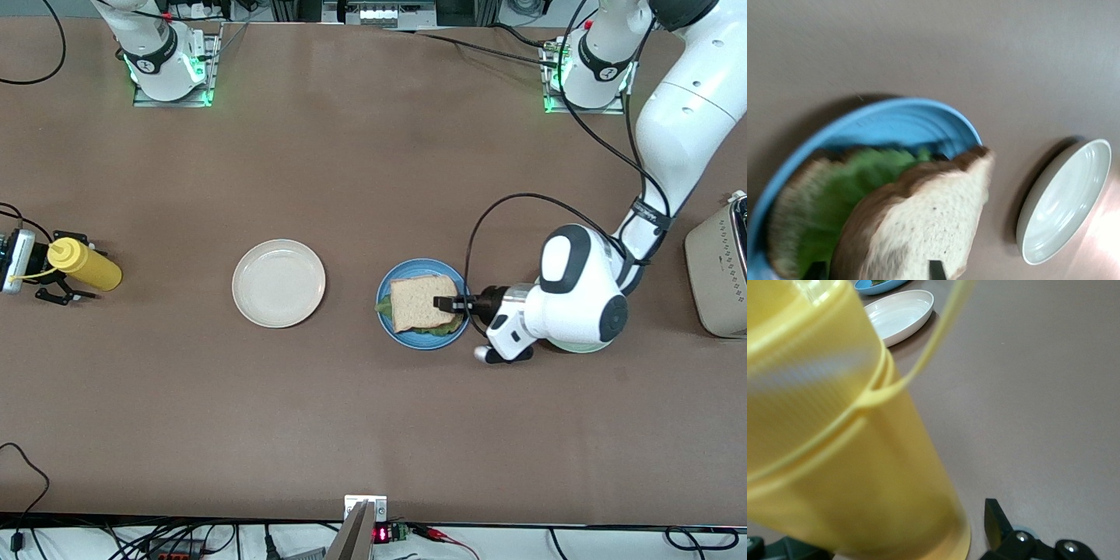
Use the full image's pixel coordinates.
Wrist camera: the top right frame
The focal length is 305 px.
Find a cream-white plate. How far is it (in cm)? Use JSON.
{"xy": [1064, 201], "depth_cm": 46.2}
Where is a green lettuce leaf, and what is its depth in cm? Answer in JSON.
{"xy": [849, 197], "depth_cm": 18.4}
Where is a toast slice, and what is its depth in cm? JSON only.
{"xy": [794, 221], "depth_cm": 17.5}
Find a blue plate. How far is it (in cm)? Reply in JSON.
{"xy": [903, 114], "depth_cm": 20.7}
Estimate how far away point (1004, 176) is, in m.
0.341
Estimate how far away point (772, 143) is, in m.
0.176
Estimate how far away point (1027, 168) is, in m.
0.363
